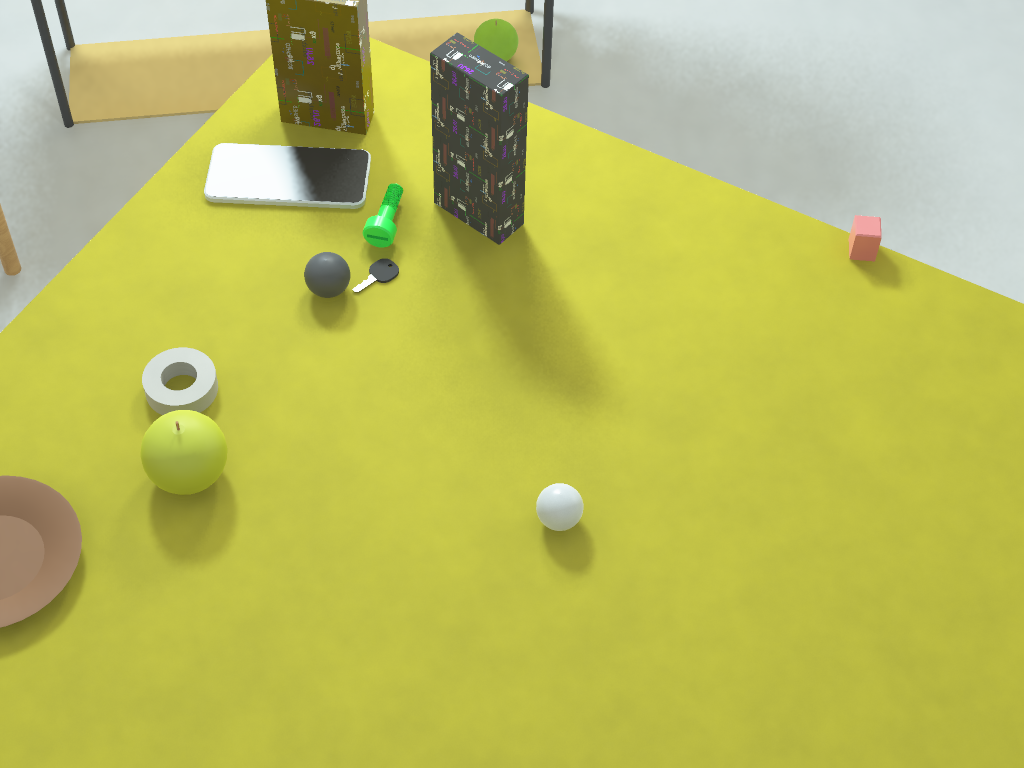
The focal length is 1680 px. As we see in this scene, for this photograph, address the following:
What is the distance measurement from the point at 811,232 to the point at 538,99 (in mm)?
1484

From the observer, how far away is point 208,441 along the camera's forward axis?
1.40 metres

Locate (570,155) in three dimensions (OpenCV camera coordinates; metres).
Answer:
(0.059, -0.230, 1.686)

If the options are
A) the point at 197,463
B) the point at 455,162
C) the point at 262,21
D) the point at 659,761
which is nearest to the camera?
the point at 659,761

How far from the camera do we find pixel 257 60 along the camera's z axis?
3.08 metres

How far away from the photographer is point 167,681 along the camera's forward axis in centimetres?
132.7

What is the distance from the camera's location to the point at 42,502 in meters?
1.41

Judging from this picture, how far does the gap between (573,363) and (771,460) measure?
7.89 inches

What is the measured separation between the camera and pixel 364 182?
164.7cm

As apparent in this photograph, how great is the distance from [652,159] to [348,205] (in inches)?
12.18

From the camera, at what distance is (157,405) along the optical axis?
1474 mm

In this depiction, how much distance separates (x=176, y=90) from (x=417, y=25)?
468mm

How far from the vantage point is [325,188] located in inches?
64.61

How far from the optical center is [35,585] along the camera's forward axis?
1.37 meters

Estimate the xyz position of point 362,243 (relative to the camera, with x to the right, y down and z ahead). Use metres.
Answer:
(-0.144, -0.135, 1.610)

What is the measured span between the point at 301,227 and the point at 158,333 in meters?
0.18

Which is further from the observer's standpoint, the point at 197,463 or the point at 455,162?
the point at 455,162

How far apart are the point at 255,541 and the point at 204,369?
0.583 ft

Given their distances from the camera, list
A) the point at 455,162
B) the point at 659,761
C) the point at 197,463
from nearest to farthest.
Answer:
the point at 659,761
the point at 197,463
the point at 455,162

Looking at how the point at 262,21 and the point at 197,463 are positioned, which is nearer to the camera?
the point at 197,463

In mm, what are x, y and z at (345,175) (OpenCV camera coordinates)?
(-164, -205, 1652)

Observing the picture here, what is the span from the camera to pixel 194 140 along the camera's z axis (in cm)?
168.9

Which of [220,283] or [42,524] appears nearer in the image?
[42,524]
